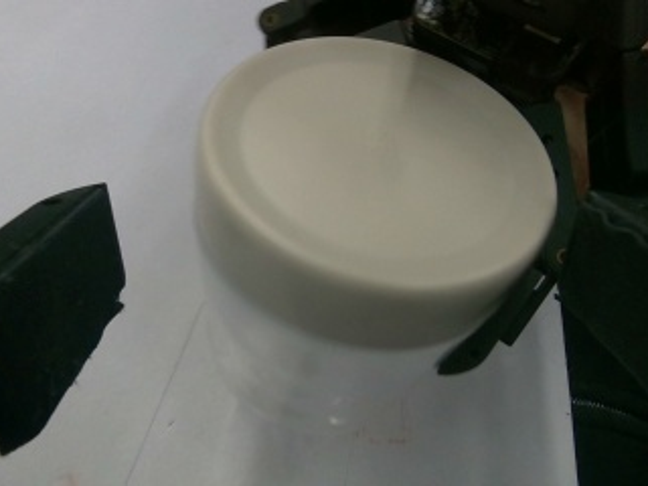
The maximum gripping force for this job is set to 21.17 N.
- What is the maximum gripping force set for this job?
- 21.17 N
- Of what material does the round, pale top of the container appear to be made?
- It appears to be made of plastic.
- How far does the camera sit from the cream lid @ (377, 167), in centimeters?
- Approximately 10.9 centimetres
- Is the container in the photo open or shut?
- The container is shut.
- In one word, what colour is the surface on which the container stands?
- White
